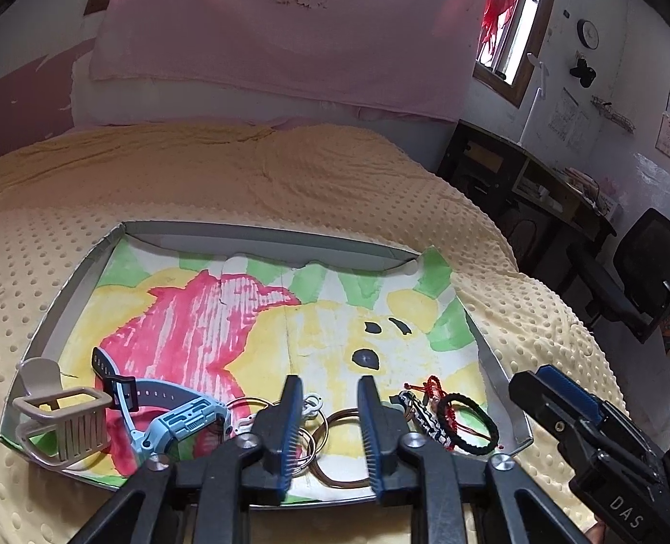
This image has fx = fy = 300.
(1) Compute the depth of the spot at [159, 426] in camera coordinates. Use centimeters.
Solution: 9.6cm, roughly.
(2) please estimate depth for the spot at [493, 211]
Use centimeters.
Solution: The depth is 87.7cm.
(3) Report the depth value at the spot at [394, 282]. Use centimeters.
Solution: It's 31.9cm away.
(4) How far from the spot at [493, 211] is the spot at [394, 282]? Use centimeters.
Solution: I get 75.8cm.
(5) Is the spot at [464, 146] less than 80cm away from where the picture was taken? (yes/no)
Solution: no
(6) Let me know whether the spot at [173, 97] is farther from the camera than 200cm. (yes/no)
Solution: no
